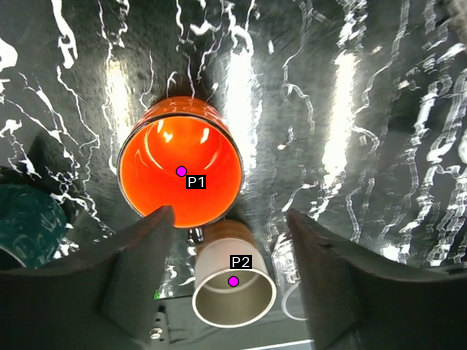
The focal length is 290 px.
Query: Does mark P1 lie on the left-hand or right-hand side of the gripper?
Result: Left.
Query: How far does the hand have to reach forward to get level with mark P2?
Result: 3.7 cm.
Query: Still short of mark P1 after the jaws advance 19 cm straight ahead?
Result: No.
